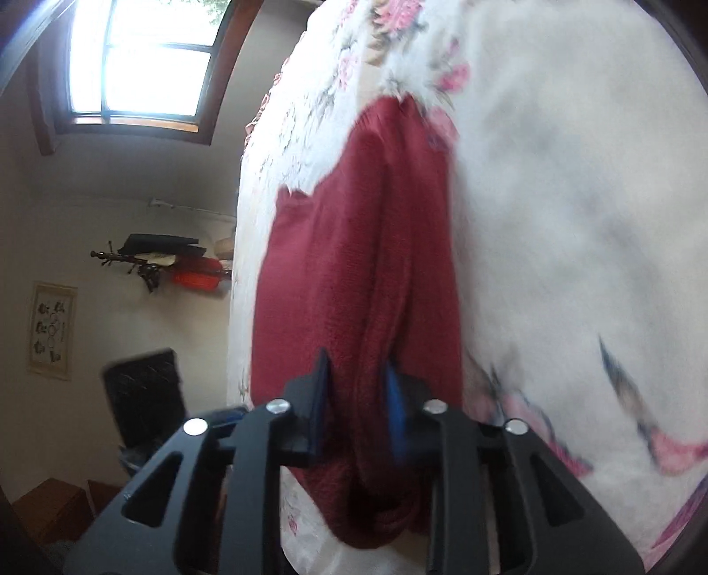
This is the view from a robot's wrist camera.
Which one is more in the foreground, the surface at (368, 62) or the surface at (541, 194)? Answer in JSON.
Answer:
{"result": "surface at (541, 194)"}
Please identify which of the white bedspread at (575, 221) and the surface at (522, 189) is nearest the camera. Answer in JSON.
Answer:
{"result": "white bedspread at (575, 221)"}
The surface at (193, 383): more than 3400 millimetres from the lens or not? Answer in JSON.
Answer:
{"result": false}
